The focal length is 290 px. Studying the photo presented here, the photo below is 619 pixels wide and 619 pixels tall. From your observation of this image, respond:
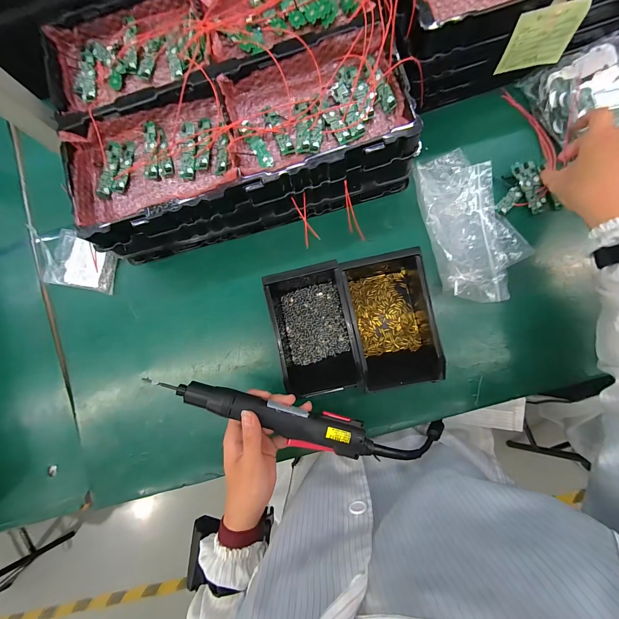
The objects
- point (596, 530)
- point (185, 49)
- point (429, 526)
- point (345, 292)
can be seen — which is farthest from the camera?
point (185, 49)

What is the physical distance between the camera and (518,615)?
163mm

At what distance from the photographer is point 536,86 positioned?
1.447 feet

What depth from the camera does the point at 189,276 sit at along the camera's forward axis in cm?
50.7

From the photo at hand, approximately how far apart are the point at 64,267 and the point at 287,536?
56.3 cm

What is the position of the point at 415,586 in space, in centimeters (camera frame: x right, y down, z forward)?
(7.3, 19.0, 19.9)

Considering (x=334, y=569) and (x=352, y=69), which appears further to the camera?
(x=352, y=69)

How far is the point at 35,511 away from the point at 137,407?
1.048 ft

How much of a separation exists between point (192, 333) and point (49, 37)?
47.4cm

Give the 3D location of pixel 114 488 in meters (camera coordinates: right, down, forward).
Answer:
(-0.321, 0.295, 0.476)

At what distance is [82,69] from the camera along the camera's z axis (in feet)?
1.44

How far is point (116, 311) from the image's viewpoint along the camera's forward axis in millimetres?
501

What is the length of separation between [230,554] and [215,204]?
0.43 m

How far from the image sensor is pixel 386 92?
38.8cm

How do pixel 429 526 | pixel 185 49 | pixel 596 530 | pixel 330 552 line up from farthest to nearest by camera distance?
1. pixel 185 49
2. pixel 330 552
3. pixel 429 526
4. pixel 596 530

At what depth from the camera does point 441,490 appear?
11.28 inches

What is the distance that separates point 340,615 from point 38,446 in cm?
69.0

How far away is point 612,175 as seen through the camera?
33.0 cm

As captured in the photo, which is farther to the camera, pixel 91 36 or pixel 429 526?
pixel 91 36

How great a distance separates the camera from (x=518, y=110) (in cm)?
45.4

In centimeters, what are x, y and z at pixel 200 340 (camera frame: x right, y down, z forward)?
(-18.2, 5.2, 48.5)

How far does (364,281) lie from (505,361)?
0.23m

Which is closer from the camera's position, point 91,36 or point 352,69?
point 352,69
